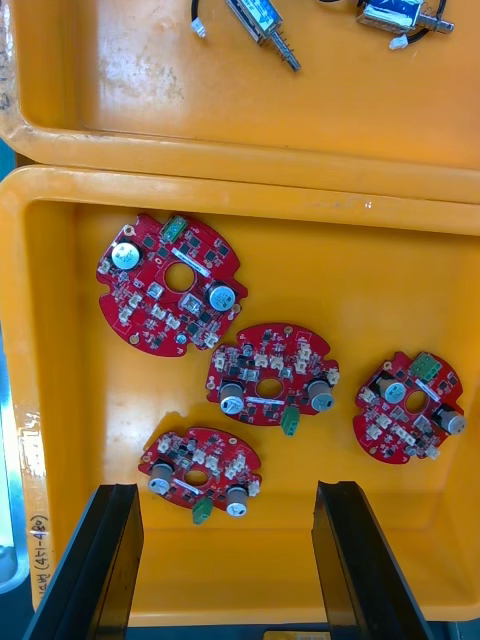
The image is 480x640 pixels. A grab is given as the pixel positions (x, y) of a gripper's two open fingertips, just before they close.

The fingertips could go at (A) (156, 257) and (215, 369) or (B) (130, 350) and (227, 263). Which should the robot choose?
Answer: B

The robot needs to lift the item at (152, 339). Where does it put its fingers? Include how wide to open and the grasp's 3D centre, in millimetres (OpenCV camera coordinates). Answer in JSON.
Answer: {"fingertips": [[125, 344], [226, 262]], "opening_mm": 89, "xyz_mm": [-37, -4, 260]}

